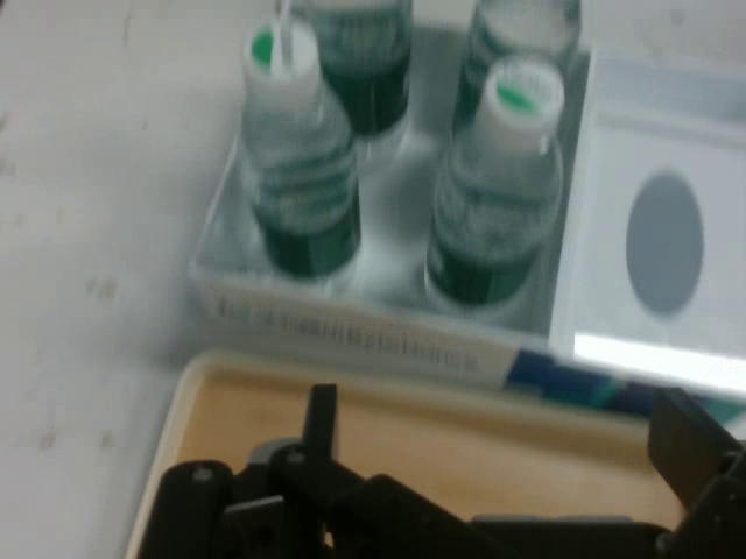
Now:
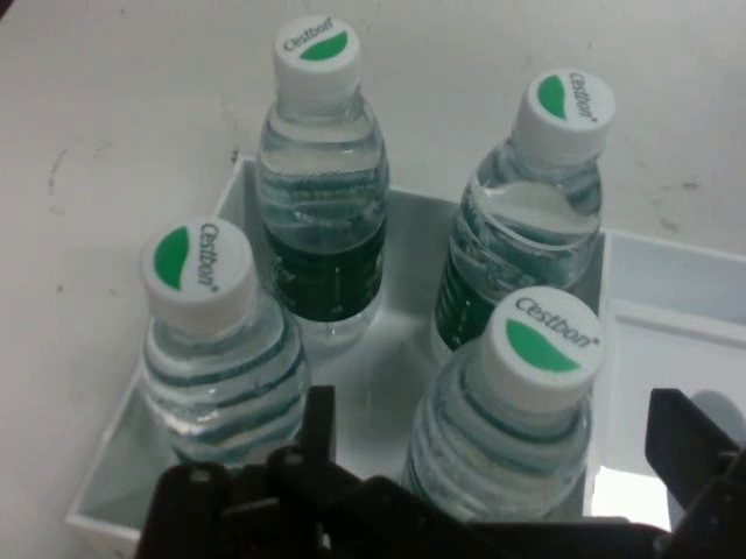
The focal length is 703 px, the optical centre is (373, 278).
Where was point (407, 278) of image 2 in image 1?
[428, 108]
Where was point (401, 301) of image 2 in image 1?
[424, 124]
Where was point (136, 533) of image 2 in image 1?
[237, 280]
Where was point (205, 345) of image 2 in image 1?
[286, 121]
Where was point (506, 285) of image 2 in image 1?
hidden
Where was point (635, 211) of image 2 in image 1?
[627, 43]
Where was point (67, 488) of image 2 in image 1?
[171, 273]
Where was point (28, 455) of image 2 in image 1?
[139, 251]
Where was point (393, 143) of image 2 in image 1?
out of view
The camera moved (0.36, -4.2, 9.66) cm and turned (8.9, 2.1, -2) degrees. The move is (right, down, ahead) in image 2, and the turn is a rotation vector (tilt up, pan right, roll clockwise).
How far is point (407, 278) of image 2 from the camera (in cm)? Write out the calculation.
Match in image 1: (428, 108)
Lens distortion: small
With the camera's turn undone = (428, 108) rotated by (-8.9, -2.1, 2) degrees = (405, 222)
Disparity in y = 222 - 278 = -56 px
Pixels from centre = 222 - 278 = -56 px
Depth = (focal length · move down - pixels from centre · move ahead) / disparity = (703 · (-4.2) - (-56) · 9.66) / (-56) = (-2952.6 - (-540.96)) / (-56) = -2411.64 / (-56) = 43.1 cm
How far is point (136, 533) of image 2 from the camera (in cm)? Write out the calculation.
Match in image 1: (237, 280)
Lens distortion: small
With the camera's turn undone = (237, 280) rotated by (-8.9, -2.1, 2) degrees = (206, 385)
Disparity in y = 385 - 533 = -148 px
Pixels from centre = 385 - 278 = 107 px
Depth = (focal length · move down - pixels from centre · move ahead) / disparity = (703 · (-4.2) - 107 · 9.66) / (-148) = (-2952.6 - 1033.62) / (-148) = -3986.22 / (-148) = 26.9 cm
